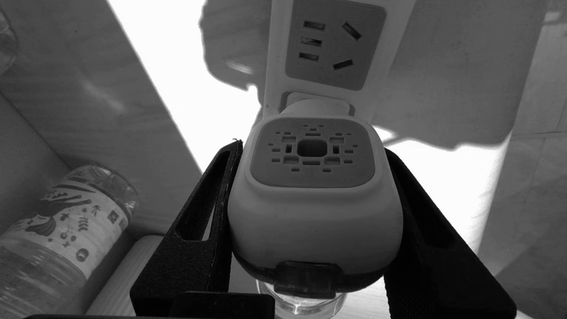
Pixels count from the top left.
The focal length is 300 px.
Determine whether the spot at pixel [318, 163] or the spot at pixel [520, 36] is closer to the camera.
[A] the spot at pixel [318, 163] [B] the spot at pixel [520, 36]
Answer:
[A]
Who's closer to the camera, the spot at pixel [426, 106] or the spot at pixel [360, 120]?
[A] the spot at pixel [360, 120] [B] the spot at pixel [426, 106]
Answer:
[A]
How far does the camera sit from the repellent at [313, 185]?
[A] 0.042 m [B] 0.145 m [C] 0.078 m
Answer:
[C]
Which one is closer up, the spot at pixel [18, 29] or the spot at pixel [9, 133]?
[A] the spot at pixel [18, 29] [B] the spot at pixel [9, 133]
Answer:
[A]
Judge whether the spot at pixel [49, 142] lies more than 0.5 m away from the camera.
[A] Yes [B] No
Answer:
[B]
